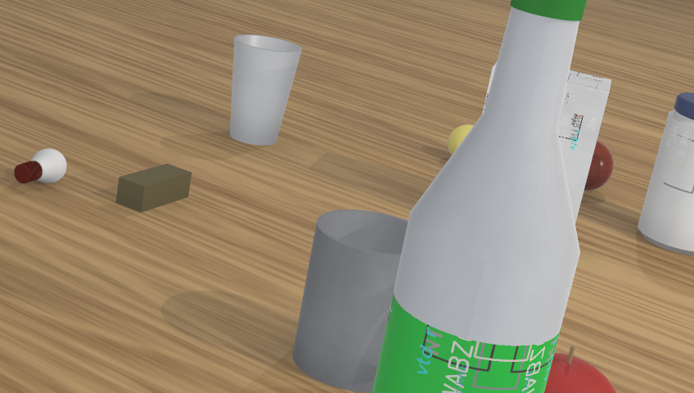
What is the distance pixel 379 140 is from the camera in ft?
4.41

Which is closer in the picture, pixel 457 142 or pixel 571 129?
pixel 571 129

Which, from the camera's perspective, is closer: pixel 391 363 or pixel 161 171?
pixel 391 363

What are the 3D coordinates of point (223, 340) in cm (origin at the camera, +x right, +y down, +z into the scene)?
(-8.3, 9.6, 79.2)

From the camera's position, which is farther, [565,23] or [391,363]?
[391,363]

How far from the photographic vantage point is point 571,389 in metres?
0.66

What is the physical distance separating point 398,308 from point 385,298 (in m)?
0.22

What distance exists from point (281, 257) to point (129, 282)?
0.14 m

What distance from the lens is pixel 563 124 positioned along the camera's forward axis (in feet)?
3.45

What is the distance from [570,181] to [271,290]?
0.32 m

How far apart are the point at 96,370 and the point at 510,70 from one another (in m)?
0.36

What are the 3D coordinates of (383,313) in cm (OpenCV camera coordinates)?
(2.3, 7.3, 74.1)

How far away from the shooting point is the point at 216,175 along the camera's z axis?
1.12 m

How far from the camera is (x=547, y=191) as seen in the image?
0.49 meters

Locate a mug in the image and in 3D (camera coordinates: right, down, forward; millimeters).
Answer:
[348,297], at (1, 63, 738)

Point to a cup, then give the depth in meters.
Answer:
[261, 87], 1.211 meters

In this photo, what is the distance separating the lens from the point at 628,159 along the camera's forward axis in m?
1.47

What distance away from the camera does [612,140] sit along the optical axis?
5.096 ft

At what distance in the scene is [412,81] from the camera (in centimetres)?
167.5
